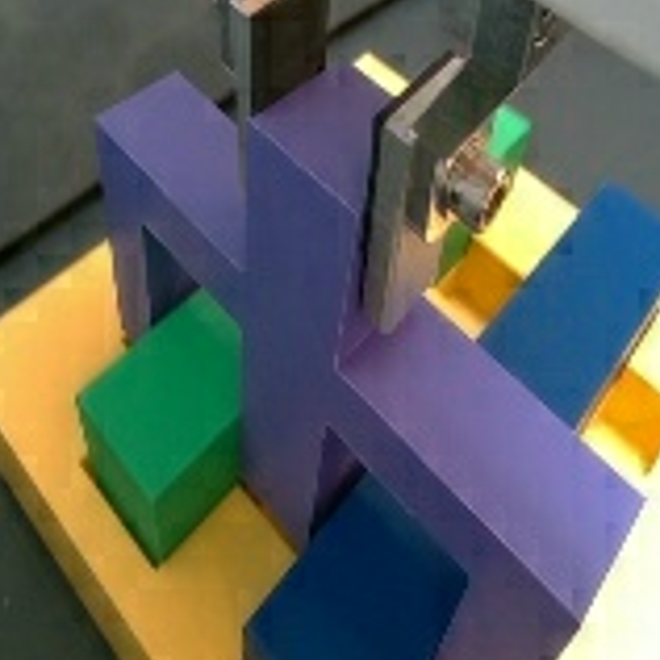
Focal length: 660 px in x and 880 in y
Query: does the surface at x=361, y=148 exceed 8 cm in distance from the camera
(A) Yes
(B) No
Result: A
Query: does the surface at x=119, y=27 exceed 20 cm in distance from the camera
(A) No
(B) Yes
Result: B
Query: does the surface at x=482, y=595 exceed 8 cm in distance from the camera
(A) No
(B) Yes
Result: B
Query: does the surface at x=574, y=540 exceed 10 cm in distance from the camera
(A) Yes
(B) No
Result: A
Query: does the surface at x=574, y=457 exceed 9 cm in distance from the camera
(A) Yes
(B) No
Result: A
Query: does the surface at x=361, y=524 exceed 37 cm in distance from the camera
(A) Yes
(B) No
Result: B
